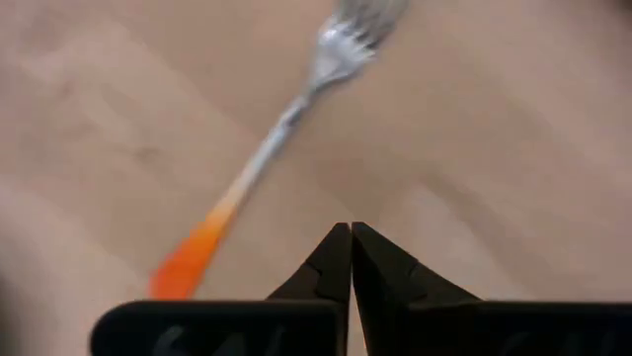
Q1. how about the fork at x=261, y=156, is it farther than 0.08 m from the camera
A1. Yes

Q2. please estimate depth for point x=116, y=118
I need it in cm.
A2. 15.6 cm

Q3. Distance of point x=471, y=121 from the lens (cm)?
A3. 15.3 cm

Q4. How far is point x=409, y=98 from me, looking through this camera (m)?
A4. 0.153 m

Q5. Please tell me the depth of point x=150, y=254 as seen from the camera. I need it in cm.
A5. 16.3 cm

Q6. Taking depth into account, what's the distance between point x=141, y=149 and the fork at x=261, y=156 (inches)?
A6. 2.4 in

